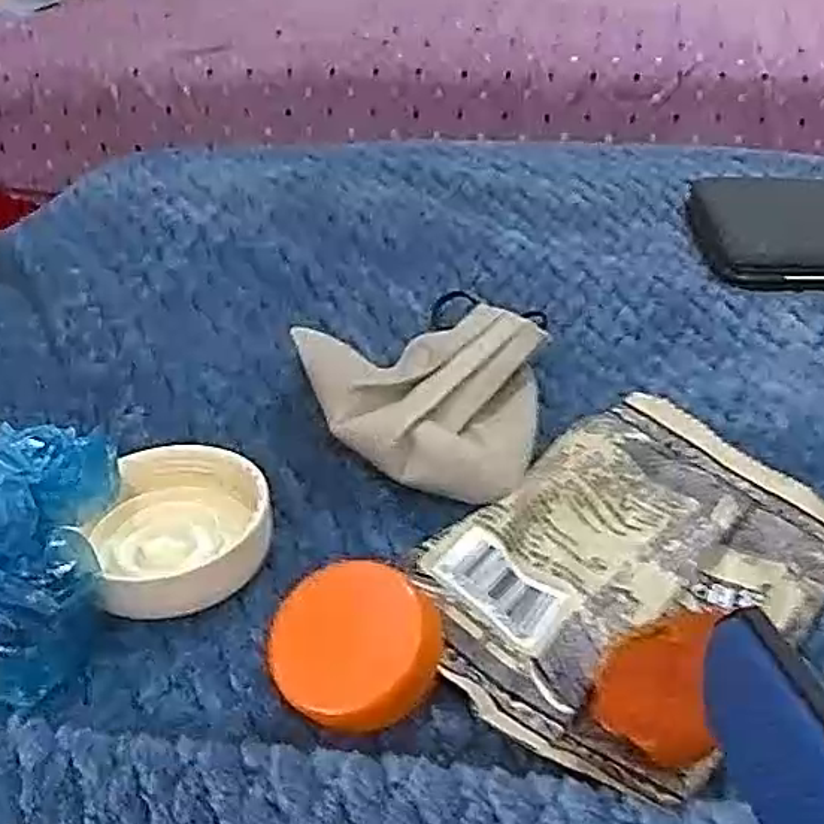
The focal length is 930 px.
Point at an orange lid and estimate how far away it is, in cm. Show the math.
Pixel: (353, 645)
Opposite edges: (293, 712), (418, 586)
Apparent size = √((418 − 293)² + (712 − 586)²) = 177 px
Actual size ≈ 4.0 cm
Distance from the camera = focal length × actual size ÷ apparent size = 930 × 4.0 ÷ 177 = 21.0 cm
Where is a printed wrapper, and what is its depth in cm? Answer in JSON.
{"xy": [638, 551], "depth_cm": 22.7}
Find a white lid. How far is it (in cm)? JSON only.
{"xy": [178, 527], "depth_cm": 25.2}
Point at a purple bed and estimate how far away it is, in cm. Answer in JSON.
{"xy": [470, 44], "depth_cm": 101.9}
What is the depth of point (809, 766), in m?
0.079
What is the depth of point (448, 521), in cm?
26.1
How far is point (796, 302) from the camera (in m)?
0.355
